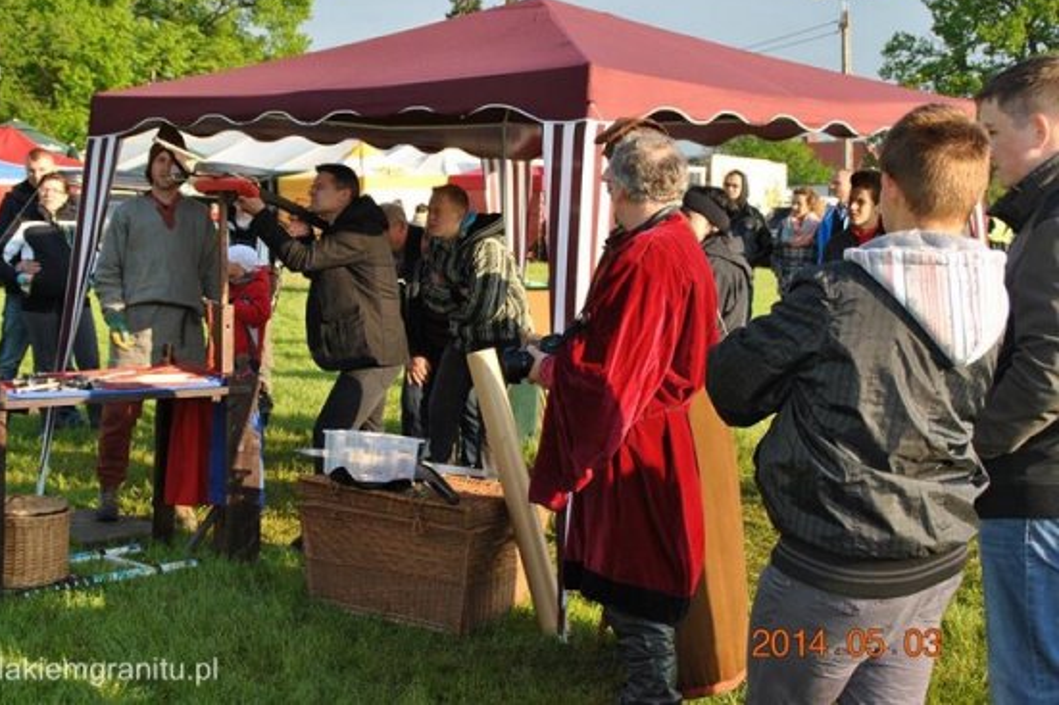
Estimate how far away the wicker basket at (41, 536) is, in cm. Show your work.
Opposite edges: (36, 495), (36, 588)
Real size ≈ 35.2 cm
Apparent size = 588 − 495 = 93 px
Focal length ≈ 1250 px
Depth = focal length × real size / apparent size = 1250 × 35.2 / 93 = 473.1 cm
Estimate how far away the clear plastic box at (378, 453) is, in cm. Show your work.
Opposite edges: (322, 452), (420, 459)
Real size ≈ 36.6 cm
Apparent size = √((420 − 322)² + (459 − 452)²) = 98 px
Depth = focal length × real size / apparent size = 1250 × 36.6 / 98 = 466.8 cm
